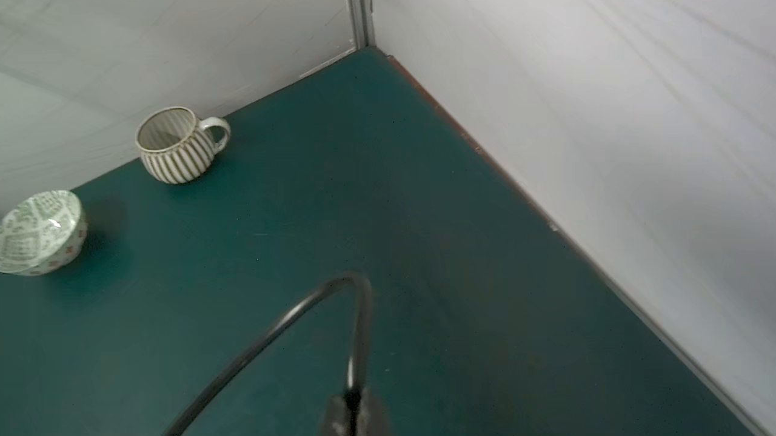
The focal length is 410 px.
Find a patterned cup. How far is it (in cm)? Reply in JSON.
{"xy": [177, 146], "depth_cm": 58.8}
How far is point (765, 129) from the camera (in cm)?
28.5
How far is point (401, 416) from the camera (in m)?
0.411
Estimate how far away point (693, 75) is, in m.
0.313
